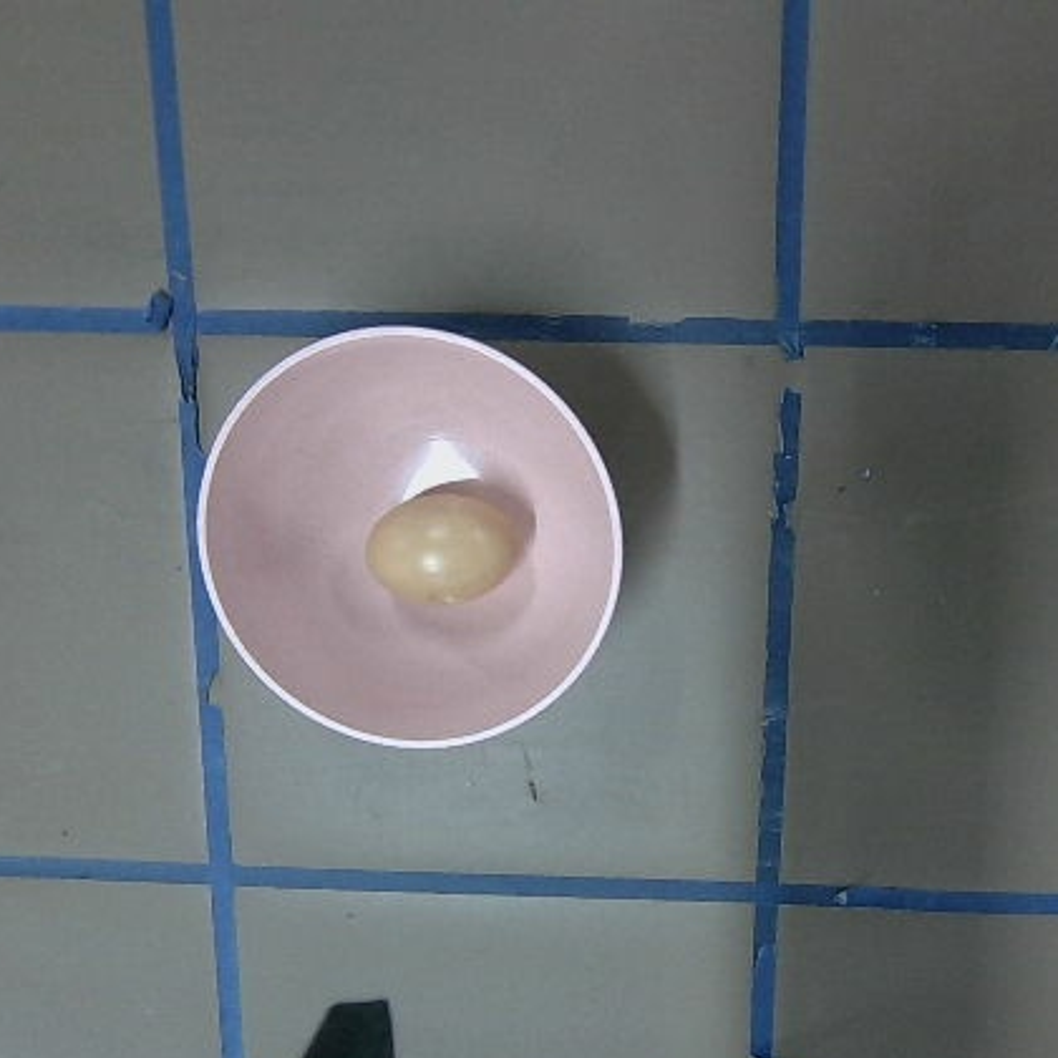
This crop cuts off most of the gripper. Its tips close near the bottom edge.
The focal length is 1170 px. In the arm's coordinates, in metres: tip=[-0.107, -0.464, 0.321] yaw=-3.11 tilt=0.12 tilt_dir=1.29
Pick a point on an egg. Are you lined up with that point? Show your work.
Egg: at (447, 547)
Where the gripper would land: (711, 577)
Error right in the image: about -0.098 m
Error up in the image: about 0.019 m
Image right, in the arm's axes = (cos(yaw), sin(yaw)) = (cos(-3.11), sin(-3.11)) = (-1.000, -0.032)
Image up, in the arm's axes = (-sin(yaw), cos(yaw)) = (0.032, -1.000)
Move = error right * image right + error up * image up = -0.098 * (-1.000, -0.032) + 0.019 * (0.032, -1.000) = (0.099, -0.016) m
Goal = tip + move = (-0.107, -0.464) + (0.099, -0.016) = (-0.008, -0.480) m
Length of the move = sqrt(0.099^2 + (-0.016)^2) = 0.100 m
Lined up (within 0.02 m)? 0.100 >= 0.02, so no
